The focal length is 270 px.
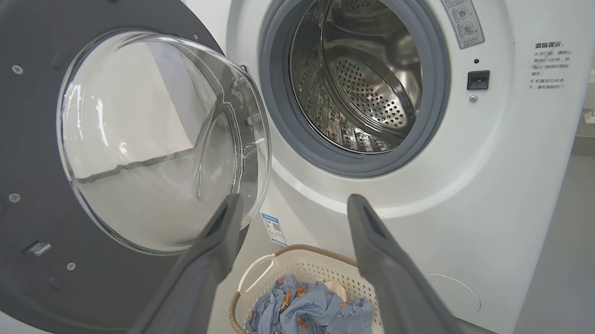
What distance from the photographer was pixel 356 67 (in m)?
0.66

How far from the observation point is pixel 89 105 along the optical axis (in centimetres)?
21.4

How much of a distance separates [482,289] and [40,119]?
0.57m

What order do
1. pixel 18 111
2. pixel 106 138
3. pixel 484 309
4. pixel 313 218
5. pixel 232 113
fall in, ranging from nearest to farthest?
pixel 18 111, pixel 106 138, pixel 232 113, pixel 484 309, pixel 313 218

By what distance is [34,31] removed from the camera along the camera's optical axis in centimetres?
18.6

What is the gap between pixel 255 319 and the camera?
0.49 meters

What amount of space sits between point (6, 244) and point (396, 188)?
44.3 cm

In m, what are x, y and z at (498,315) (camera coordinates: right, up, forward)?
(0.308, -0.229, 0.415)

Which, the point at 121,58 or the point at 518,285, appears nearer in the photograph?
the point at 121,58

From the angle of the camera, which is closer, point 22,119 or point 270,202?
point 22,119

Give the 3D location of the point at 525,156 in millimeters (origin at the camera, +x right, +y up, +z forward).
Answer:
(241, 11, 284)

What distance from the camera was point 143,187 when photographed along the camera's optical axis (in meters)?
0.25

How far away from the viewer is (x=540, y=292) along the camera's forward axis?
1.641 ft

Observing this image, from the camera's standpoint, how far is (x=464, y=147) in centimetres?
33.4

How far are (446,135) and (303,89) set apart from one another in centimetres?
31.3

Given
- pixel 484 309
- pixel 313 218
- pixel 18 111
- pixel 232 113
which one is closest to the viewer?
pixel 18 111

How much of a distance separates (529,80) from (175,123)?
13.89 inches

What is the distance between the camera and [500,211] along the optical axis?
331mm

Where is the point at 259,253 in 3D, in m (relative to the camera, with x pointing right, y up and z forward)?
(-0.109, -0.240, 0.733)

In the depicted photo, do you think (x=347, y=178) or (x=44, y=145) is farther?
(x=347, y=178)

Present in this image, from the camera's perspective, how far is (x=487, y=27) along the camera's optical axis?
259 mm

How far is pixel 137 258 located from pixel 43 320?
8.2 centimetres

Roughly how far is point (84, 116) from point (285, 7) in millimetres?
297
